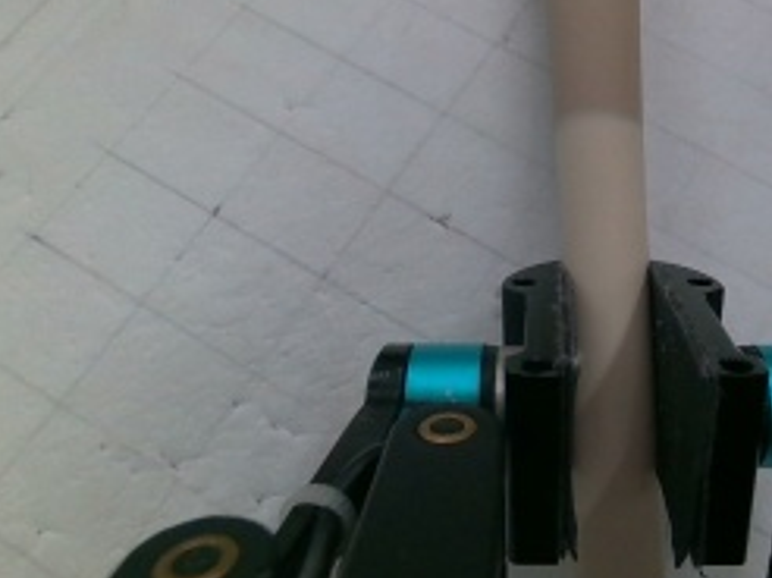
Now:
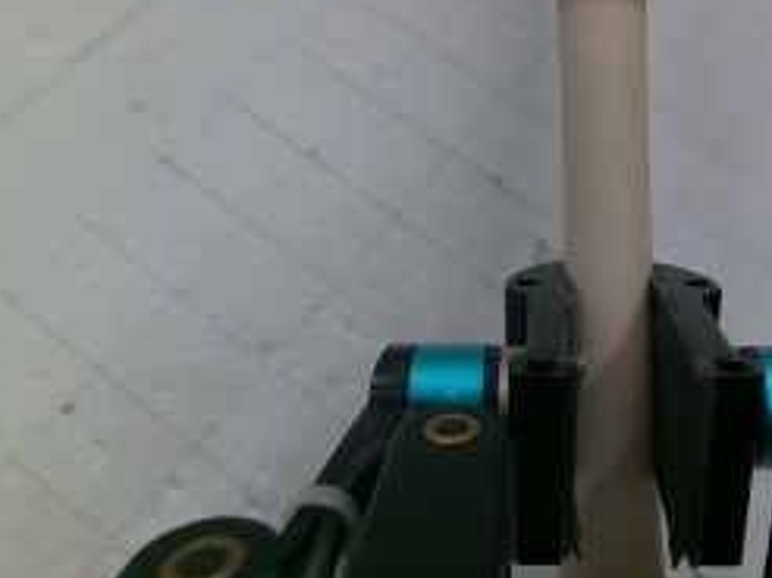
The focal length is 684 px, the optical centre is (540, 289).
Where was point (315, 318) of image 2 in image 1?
[233, 416]
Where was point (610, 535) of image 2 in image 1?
moved
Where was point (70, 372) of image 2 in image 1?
out of view
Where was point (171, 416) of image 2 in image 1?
[60, 563]
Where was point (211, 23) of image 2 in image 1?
[83, 63]
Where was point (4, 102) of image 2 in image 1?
out of view
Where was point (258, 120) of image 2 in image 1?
[148, 177]
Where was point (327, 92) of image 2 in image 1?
[229, 133]
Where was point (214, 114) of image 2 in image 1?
[93, 174]
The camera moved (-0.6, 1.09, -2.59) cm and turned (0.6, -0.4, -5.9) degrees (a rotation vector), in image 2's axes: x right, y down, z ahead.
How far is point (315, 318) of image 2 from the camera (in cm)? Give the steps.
Same point in image 1: (233, 416)
Lens distortion: small
Corrected for the turn = (233, 416) rotated by (-0.6, 0.4, 5.9) degrees = (226, 391)
Shift in x = 226 − 315 = -89 px
Pixels from centre = 226 − 540 = -314 px
Depth = (focal length × move right − pixels from centre × move ahead) / shift = (684 × (-0.6) − (-314) × (-2.59)) / (-89) = (-410.4 − 813.26) / (-89) = -1223.66 / (-89) = 13.7 cm
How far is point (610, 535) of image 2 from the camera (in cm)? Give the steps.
Same point in image 1: it moved, so can't triangulate
Depth by eye ≈ 8.5 cm
